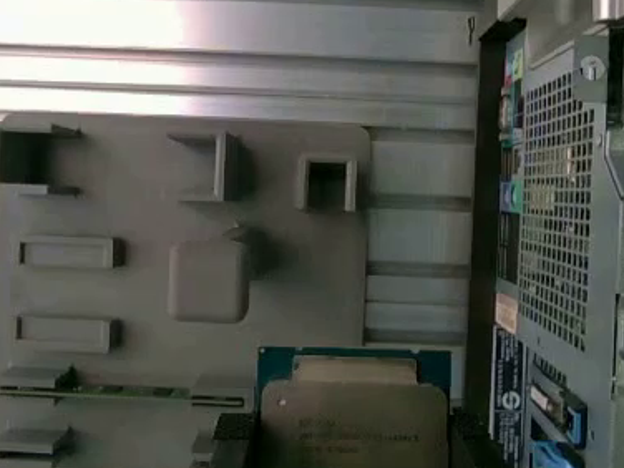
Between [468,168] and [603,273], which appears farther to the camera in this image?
[468,168]

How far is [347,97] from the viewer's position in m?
0.39

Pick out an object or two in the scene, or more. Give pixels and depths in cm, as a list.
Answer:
- cpu [352,460]: 15.4 cm

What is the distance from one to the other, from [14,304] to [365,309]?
206 millimetres

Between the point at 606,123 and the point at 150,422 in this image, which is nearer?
the point at 606,123

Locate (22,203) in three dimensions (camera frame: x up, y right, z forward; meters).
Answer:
(0.018, -0.170, 0.386)

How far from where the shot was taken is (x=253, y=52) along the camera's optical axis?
386 millimetres

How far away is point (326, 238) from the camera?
0.39 metres

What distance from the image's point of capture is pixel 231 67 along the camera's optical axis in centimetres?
38.7

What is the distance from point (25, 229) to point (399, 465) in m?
0.30

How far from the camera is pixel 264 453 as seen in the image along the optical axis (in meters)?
0.15

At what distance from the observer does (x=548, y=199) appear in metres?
0.29

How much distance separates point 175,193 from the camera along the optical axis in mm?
385

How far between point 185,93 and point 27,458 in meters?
0.22

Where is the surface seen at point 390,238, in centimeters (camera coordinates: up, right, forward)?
(-0.2, 4.7, 39.2)

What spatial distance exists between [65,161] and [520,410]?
11.74 inches

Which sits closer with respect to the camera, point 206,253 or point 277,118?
point 206,253

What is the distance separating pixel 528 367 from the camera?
374 millimetres
